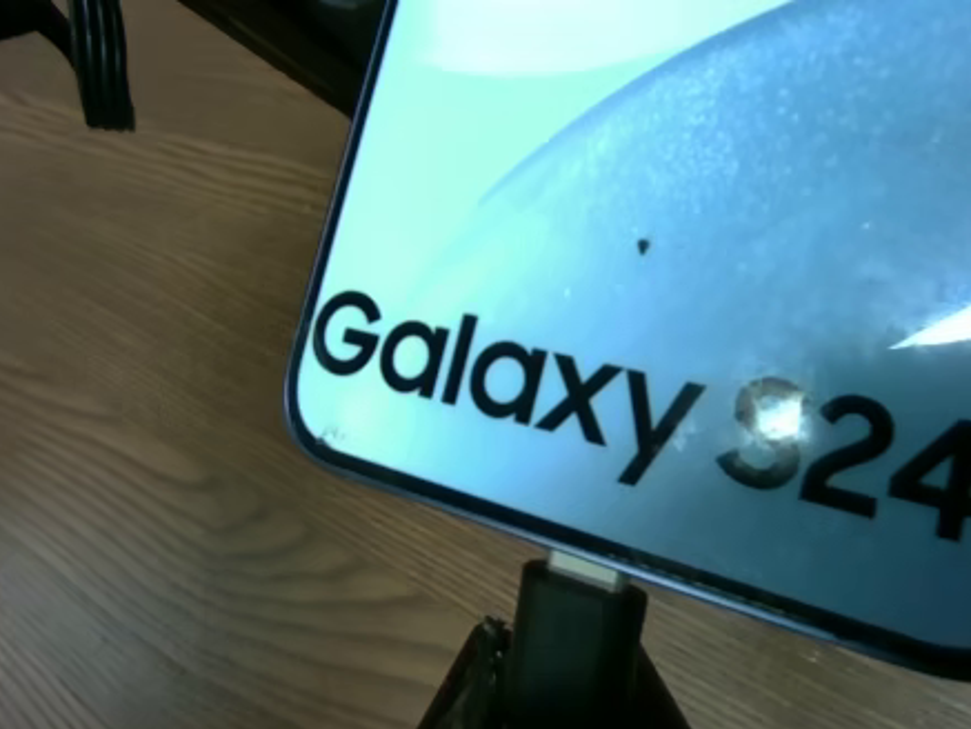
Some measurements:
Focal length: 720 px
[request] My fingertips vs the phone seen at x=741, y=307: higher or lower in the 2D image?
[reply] Lower.
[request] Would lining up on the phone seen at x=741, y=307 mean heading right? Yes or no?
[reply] Yes.
